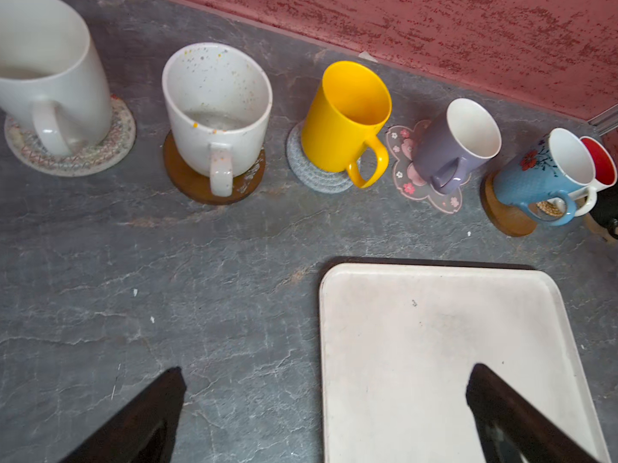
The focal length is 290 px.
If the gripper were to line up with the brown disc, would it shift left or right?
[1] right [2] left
2
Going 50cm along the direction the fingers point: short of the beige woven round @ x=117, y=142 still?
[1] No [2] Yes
1
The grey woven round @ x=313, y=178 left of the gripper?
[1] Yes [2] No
1
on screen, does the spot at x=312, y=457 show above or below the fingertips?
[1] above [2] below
2
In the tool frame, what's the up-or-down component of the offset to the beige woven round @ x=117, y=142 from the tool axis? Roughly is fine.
up by 2cm
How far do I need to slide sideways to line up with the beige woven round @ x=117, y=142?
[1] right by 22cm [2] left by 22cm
2
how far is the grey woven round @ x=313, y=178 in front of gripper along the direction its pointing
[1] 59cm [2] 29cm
2
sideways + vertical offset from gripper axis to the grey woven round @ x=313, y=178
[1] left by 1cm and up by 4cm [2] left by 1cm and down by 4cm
2
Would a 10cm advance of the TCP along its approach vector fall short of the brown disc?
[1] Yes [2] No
1
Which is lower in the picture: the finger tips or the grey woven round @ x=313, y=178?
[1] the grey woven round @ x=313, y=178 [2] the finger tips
2
